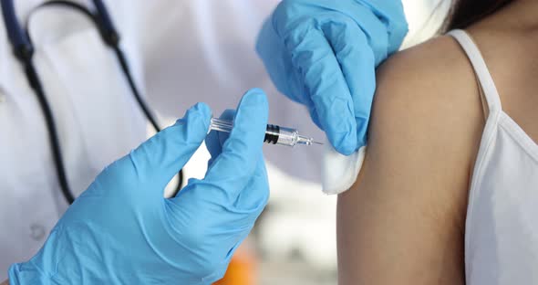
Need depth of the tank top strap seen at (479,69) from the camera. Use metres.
0.452 metres
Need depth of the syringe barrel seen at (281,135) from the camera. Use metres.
0.464 metres
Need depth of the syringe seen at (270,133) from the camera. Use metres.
0.466 metres
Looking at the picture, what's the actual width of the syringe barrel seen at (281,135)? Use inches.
0.4 inches
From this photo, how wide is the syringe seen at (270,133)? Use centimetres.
1.2 centimetres
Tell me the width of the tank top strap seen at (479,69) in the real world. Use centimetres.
0.8 centimetres
